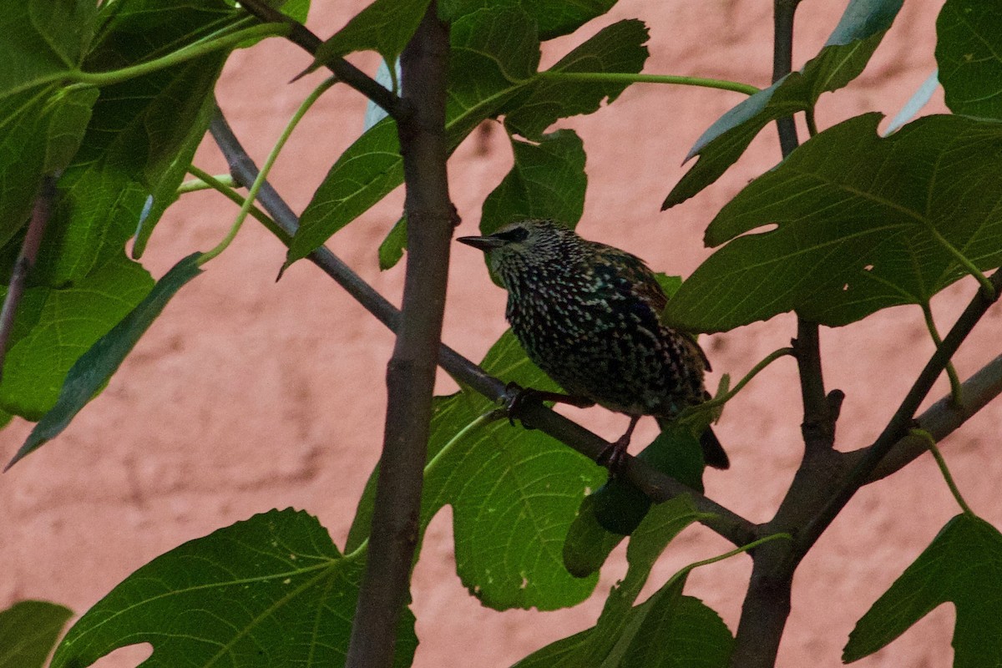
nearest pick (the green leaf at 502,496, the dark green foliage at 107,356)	The dark green foliage.
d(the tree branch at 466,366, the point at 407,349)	21.6 cm.
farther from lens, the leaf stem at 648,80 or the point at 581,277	The point at 581,277.
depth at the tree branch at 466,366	106.3 cm.
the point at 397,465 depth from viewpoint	83.5 cm.
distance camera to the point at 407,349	84.8 cm.
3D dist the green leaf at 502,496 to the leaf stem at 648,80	32.0 cm.
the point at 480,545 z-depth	121.0 cm.
